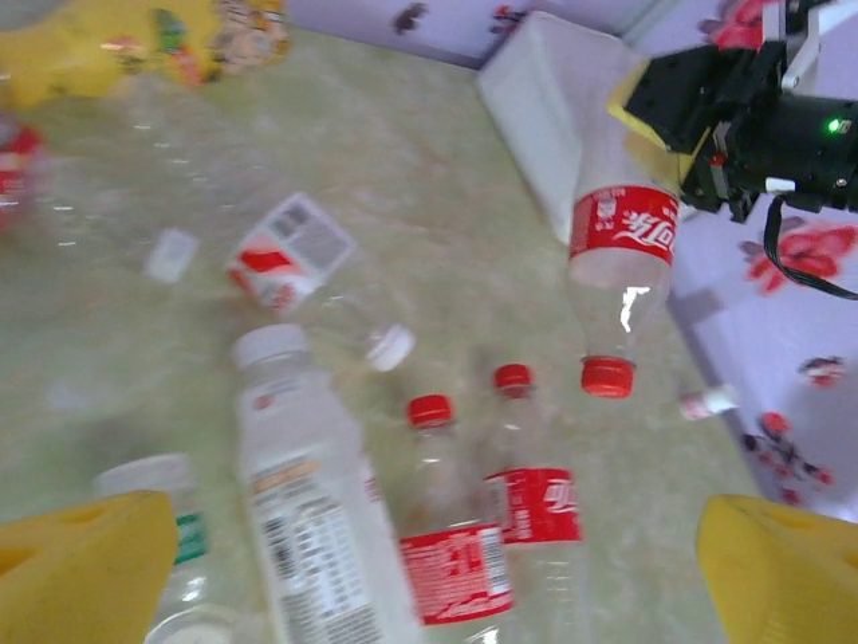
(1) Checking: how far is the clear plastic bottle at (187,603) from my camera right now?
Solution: roughly 25.6 cm
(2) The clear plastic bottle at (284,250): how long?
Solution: roughly 22.2 cm
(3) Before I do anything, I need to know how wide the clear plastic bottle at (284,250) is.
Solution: roughly 5.7 cm
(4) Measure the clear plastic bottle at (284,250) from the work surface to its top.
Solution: roughly 6.1 cm
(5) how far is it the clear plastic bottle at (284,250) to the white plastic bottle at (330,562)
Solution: roughly 16.9 cm
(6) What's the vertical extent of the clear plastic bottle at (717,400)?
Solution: roughly 4.9 cm
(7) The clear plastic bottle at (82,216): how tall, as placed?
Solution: roughly 4.9 cm
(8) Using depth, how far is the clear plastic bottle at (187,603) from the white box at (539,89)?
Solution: roughly 54.1 cm
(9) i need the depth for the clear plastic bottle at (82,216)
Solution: roughly 30.3 cm
